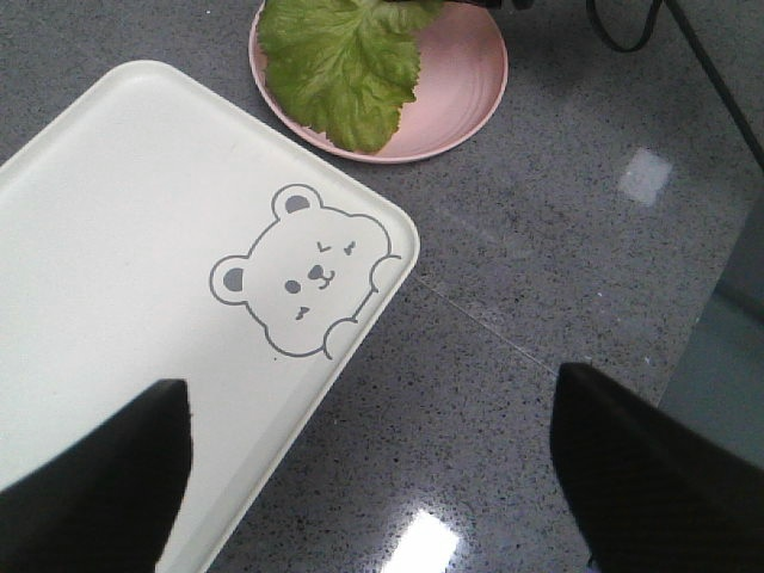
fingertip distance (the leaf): 0.341 metres.
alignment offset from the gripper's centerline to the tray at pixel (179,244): Left by 0.122 metres / down by 0.064 metres.
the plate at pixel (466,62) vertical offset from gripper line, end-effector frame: Up by 0.046 metres.
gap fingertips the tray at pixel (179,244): 0.309 metres.
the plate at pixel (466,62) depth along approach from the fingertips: 0.400 metres.
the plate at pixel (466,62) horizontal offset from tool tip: Right by 0.087 metres.
